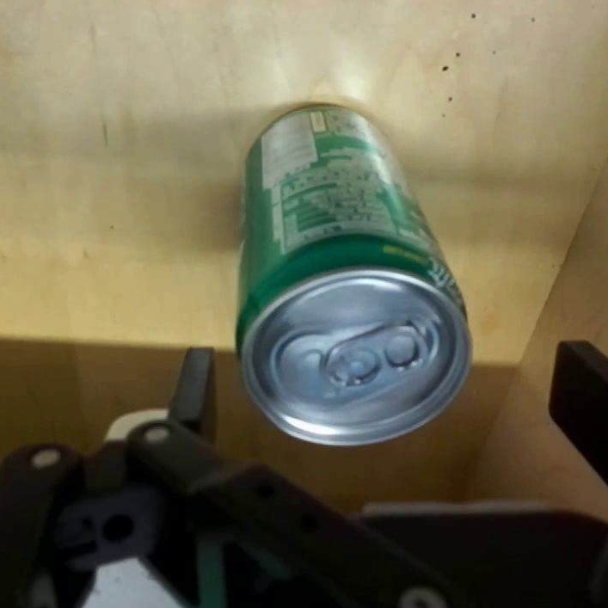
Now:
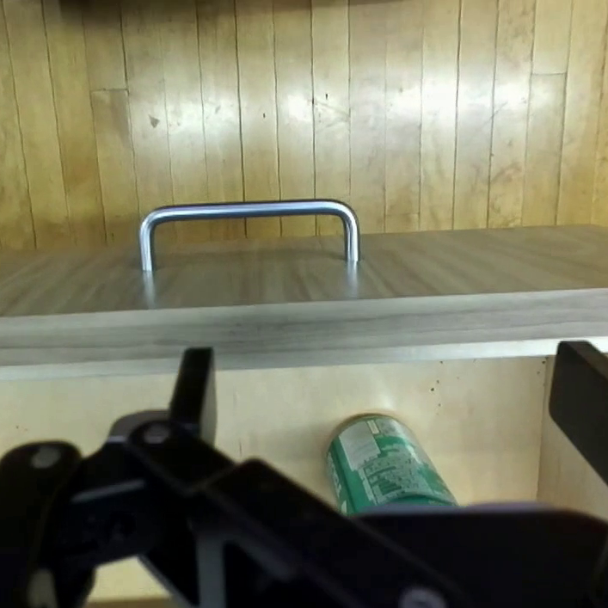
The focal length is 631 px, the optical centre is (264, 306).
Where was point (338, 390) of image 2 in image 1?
[280, 48]
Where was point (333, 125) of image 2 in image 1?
out of view
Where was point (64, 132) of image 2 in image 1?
out of view
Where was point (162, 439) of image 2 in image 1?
on the gripper
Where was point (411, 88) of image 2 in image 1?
out of view
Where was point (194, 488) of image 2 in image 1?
on the gripper
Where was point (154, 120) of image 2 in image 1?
out of view
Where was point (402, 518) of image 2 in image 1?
on the gripper
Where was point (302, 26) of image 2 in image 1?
out of view
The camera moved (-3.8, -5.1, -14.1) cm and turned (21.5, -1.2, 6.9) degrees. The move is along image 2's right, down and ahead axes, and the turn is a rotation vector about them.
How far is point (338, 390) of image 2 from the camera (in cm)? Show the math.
Match in image 1: (280, 48)
Lens distortion: small
Without the rotation = (280, 48) rotated by (-21.5, 1.2, -6.9) degrees = (277, 296)
Shift in y = 296 - 390 = -94 px
Pixels from centre = 296 - 306 = -10 px
Depth = (focal length * move down - pixels from centre * move ahead) / shift = (631 * (-5.1) - (-10) * (-14.1)) / (-94) = (-3218.1 - 141) / (-94) = -3359.1 / (-94) = 35.7 cm
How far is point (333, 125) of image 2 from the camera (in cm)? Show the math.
Match in image 1: out of view, so can't triangulate
Depth ~ 96.8 cm
